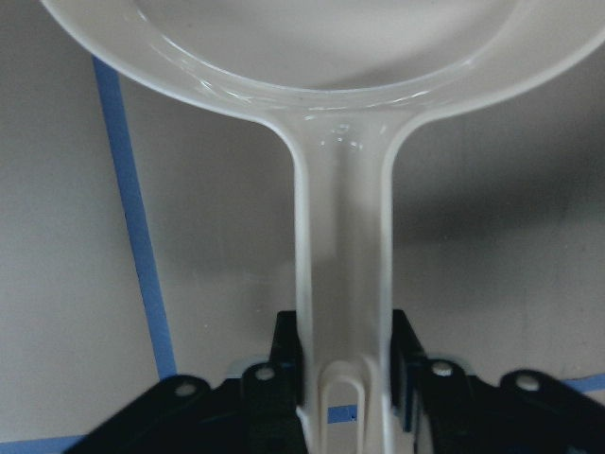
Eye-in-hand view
The range from the camera to the point at (474, 296) is 227 mm.
The point at (248, 293) has a depth from the camera of 224 mm.
Between the point at (189, 163) and the point at (518, 52), the one lying at greater depth is the point at (189, 163).
The depth of the point at (248, 287) is 223 mm.
The distance between the lens and the point at (79, 433) is 238 mm.
From the look of it, the point at (577, 96) is 207 mm from the camera.
